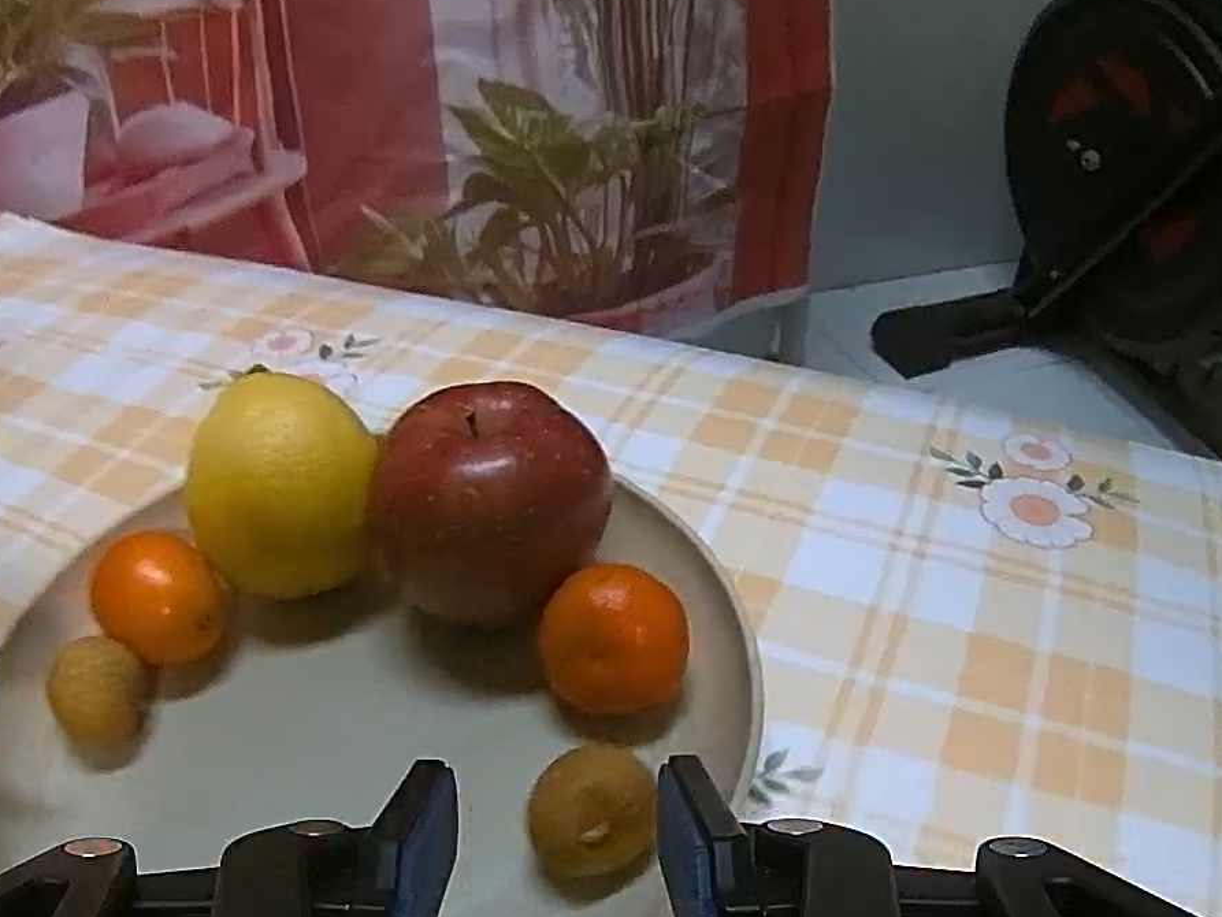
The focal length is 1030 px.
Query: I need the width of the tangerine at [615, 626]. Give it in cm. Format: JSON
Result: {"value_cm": 3.5}
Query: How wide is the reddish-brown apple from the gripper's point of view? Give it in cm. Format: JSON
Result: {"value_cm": 5.9}
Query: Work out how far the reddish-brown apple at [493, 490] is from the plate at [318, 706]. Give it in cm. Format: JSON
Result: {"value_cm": 7.4}
